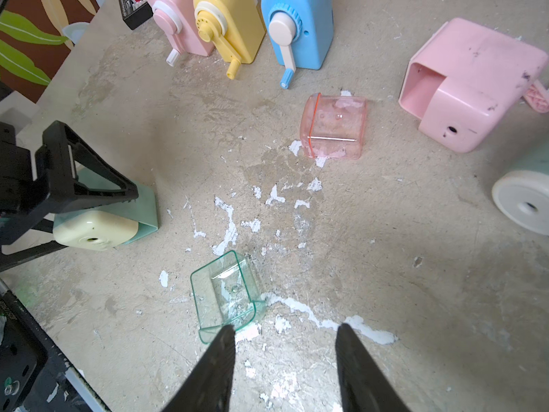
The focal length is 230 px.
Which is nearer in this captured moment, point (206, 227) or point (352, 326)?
point (352, 326)

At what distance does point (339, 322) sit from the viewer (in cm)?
19.7

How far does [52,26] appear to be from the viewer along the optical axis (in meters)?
0.481

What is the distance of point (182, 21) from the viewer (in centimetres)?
29.7

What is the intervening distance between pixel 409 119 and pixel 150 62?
396mm

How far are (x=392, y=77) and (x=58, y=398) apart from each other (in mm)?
487

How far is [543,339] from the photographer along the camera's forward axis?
15.4cm

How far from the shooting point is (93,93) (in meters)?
0.408

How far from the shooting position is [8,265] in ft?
0.713

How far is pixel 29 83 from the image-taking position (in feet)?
1.576

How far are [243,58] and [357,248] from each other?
0.854ft

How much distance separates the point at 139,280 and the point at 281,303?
173 mm

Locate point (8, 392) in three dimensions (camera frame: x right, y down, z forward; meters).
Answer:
(-0.291, 0.191, 0.266)

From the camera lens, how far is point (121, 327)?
0.264 m

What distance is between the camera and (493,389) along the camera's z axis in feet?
0.511

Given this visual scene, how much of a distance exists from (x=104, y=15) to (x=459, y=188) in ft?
2.178

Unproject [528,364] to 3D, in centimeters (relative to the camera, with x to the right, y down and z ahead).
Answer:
(17.6, 10.2, 15.3)

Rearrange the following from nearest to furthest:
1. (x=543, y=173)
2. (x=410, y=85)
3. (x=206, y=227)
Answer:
1. (x=543, y=173)
2. (x=410, y=85)
3. (x=206, y=227)

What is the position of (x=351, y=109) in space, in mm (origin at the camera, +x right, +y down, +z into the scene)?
(75, -87, 220)

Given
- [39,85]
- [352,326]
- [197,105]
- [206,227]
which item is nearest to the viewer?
[352,326]

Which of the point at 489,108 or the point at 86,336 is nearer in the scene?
the point at 489,108

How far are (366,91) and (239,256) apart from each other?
21.4 centimetres

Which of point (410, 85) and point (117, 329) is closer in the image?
point (410, 85)
